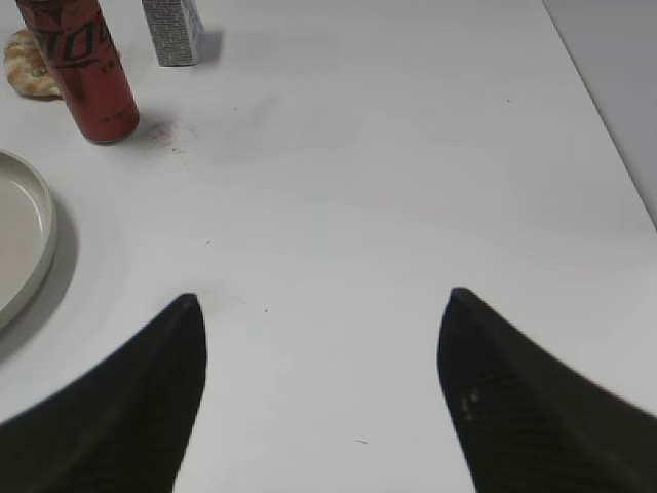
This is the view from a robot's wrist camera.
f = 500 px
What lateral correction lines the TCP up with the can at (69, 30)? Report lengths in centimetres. Left 17.4 cm.
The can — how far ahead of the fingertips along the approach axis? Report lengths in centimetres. ~28.5 cm.
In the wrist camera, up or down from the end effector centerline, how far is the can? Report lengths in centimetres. Up 5.2 cm.
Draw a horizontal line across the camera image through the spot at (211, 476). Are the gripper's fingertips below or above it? Above.
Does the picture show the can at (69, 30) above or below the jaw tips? Above.
